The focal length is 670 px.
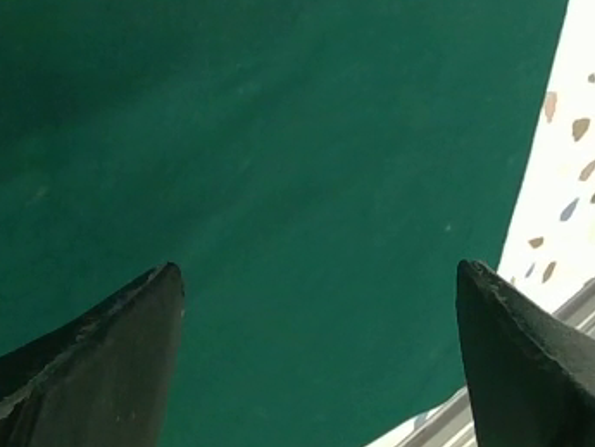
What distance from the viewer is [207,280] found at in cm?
23.2

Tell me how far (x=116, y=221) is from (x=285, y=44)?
0.073 metres

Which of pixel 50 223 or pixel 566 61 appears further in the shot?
pixel 566 61

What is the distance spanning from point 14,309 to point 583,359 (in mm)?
155

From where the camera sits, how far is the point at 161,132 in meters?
0.194

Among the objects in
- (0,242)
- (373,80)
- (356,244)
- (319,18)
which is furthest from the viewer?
(356,244)

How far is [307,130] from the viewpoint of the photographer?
0.226 meters

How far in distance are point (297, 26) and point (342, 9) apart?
1.8 centimetres

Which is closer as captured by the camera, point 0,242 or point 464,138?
point 0,242

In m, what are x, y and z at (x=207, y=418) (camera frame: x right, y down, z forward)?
(-0.033, 0.073, 0.266)

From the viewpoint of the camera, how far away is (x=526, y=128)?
0.310m

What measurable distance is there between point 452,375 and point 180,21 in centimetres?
27.0

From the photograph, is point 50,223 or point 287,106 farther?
point 287,106

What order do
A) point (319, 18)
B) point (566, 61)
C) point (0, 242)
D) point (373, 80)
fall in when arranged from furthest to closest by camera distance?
point (566, 61)
point (373, 80)
point (319, 18)
point (0, 242)

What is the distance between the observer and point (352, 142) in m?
0.242

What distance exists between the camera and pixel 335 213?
25.5 centimetres

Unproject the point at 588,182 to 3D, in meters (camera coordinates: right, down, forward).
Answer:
(0.173, -0.024, 0.384)

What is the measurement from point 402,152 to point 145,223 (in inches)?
4.22

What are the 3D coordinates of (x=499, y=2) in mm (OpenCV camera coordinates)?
(80, -88, 255)

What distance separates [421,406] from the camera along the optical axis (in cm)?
37.3

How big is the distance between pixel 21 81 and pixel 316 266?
0.133m

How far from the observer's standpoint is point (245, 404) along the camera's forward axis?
277 millimetres

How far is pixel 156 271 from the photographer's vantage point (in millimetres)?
139
